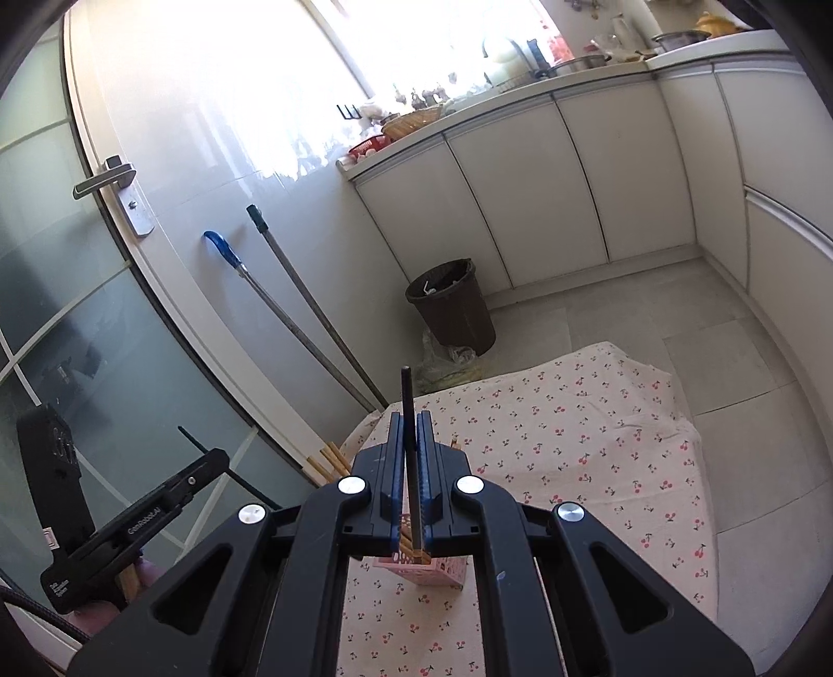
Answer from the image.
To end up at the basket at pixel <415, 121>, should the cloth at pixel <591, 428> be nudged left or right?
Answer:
Left
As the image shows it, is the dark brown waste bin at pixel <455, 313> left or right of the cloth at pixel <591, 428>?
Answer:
Left
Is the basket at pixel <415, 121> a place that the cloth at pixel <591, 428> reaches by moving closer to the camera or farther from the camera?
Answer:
Farther
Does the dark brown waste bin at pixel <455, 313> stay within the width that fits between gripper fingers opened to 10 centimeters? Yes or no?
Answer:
No
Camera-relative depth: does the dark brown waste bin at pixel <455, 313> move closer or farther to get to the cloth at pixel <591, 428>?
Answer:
Closer
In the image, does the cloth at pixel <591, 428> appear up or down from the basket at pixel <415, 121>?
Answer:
Down
